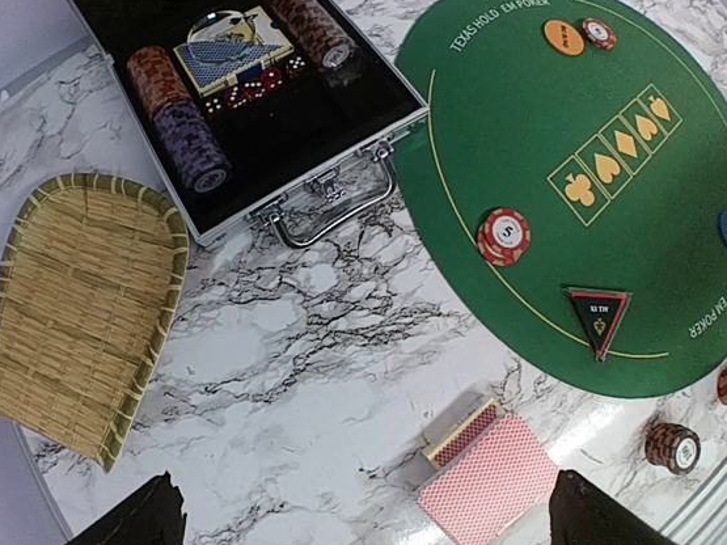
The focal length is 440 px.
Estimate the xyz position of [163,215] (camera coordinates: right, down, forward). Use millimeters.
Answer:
(-145, -41, 296)

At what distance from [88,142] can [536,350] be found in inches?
16.83

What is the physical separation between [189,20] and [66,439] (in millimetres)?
361

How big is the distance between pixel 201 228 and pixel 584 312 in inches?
12.12

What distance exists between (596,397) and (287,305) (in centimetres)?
26.5

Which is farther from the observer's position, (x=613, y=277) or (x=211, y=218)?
(x=613, y=277)

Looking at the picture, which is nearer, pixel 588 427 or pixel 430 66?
pixel 588 427

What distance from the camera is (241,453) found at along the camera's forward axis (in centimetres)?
29.8

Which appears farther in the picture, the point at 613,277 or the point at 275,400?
the point at 613,277

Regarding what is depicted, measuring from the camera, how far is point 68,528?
270mm

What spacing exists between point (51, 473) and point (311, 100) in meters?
0.383

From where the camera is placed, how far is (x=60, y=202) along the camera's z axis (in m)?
0.298

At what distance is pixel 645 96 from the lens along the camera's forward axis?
40.0 centimetres

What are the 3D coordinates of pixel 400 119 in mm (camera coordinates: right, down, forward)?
(28, -118, 327)

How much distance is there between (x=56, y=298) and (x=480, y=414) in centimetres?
34.0

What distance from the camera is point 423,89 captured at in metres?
0.371

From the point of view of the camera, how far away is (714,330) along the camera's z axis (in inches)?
13.67

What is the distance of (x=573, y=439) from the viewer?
1.043ft

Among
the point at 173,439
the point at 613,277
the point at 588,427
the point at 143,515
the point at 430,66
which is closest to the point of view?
the point at 143,515

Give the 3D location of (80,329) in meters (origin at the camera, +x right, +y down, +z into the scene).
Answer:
(-0.222, 0.044, 0.296)

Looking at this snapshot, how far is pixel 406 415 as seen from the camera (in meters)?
0.313

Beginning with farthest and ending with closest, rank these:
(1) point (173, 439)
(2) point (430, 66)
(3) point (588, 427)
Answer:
1. (2) point (430, 66)
2. (3) point (588, 427)
3. (1) point (173, 439)

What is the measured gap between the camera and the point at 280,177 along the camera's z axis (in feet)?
1.022
